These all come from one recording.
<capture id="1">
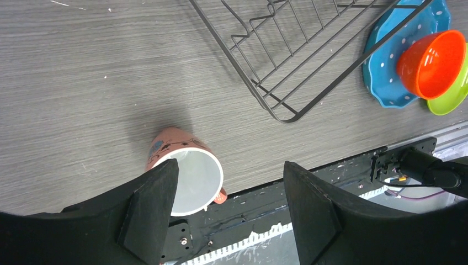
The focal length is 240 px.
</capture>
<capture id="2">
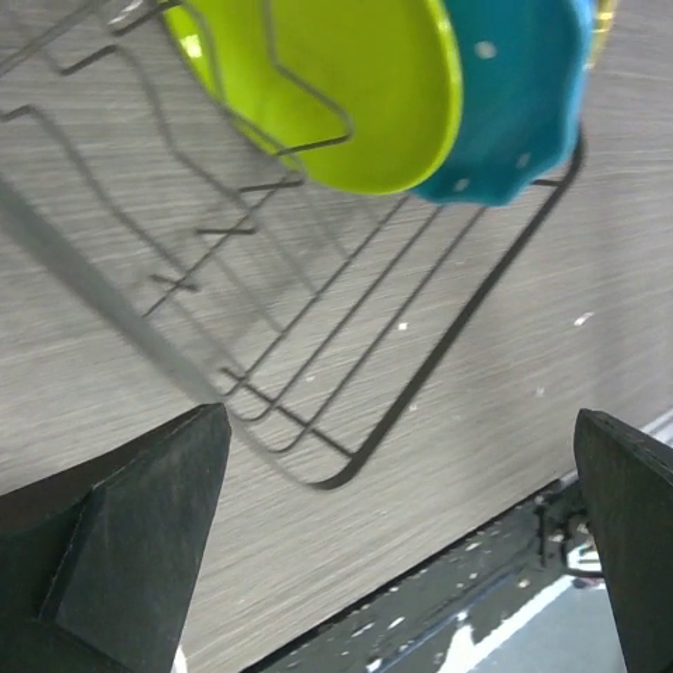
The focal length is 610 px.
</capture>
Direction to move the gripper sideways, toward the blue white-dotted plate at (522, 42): right.
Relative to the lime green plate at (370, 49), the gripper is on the right.
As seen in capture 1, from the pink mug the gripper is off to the right.
